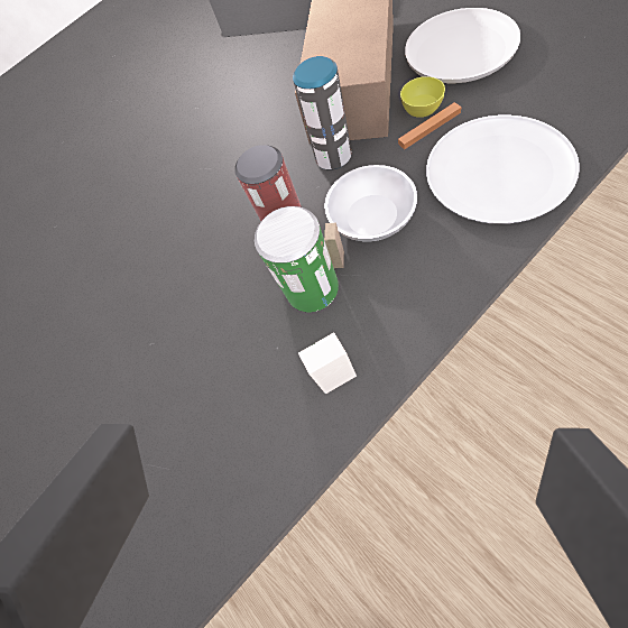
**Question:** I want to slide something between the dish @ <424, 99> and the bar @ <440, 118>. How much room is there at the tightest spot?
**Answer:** 0.008 m.

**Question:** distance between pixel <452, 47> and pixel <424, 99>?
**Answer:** 0.111 m.

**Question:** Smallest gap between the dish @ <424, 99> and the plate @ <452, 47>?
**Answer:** 0.006 m.

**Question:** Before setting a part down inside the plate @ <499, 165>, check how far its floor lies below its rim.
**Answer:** 0.012 m.

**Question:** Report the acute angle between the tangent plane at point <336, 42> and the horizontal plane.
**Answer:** 0°.

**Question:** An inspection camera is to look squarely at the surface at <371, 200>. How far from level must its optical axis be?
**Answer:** 88°.

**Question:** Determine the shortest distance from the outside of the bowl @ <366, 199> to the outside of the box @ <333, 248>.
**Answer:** 0.005 m.

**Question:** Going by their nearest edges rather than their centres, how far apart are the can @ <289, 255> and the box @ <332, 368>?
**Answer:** 0.067 m.

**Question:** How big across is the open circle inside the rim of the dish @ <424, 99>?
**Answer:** 0.058 m.

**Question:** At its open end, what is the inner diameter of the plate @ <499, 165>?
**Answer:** 0.168 m.

